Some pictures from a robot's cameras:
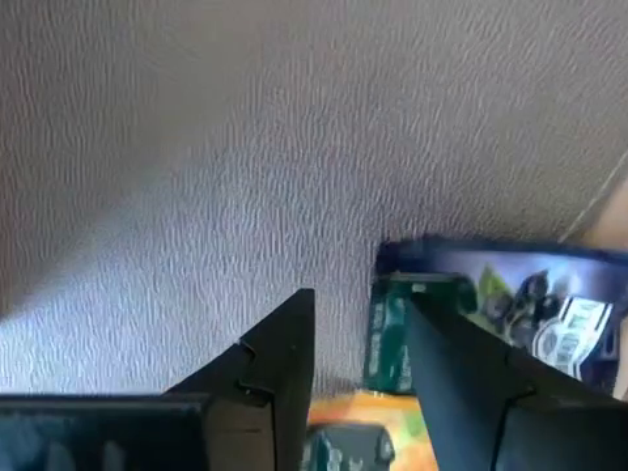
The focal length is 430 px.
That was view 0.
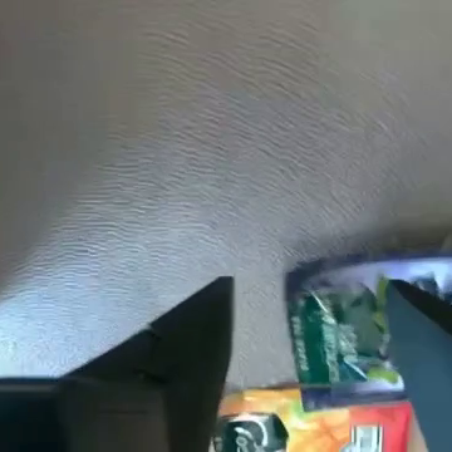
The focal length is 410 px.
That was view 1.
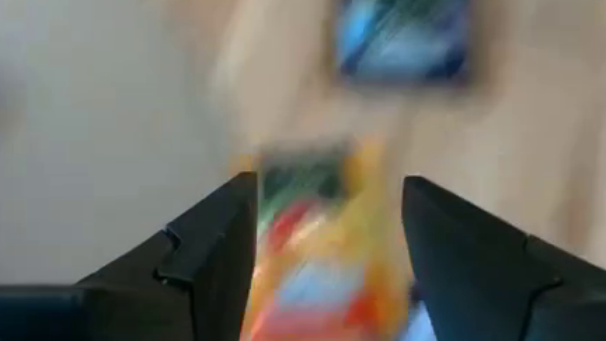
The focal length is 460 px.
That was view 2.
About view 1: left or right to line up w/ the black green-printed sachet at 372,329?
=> right
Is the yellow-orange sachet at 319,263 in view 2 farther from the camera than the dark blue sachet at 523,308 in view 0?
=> yes
